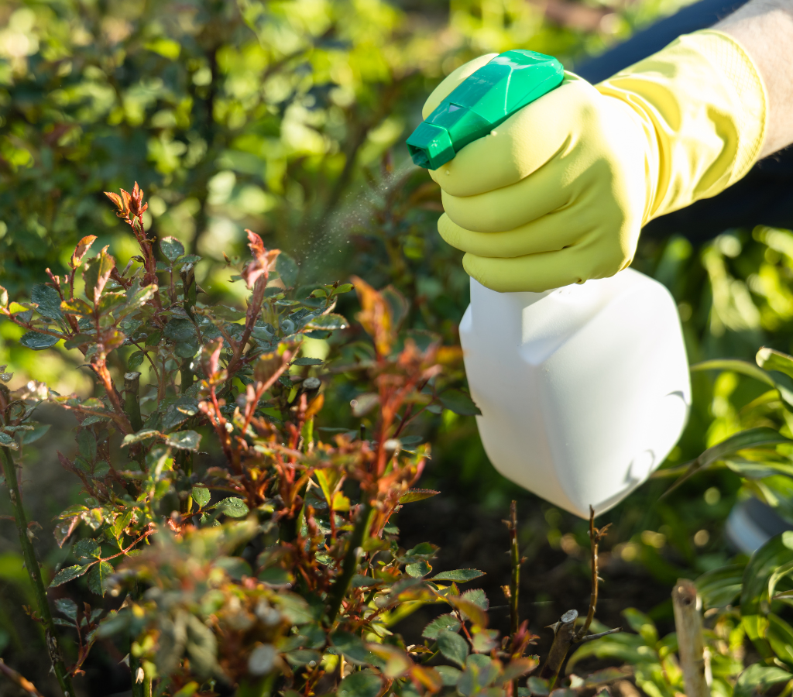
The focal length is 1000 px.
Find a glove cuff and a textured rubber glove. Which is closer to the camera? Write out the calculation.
Glove cuff: at (694, 117), depth ≈ 59.5 cm
Textured rubber glove: at (599, 163), depth ≈ 52.2 cm
Compare the depths: 52.2 < 59.5
Answer: textured rubber glove
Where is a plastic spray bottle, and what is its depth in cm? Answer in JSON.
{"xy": [563, 341], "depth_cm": 55.6}
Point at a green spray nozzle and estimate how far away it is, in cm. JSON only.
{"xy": [482, 104], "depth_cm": 49.5}
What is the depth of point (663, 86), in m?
0.593
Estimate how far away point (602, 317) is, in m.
0.568
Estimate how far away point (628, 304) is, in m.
0.581
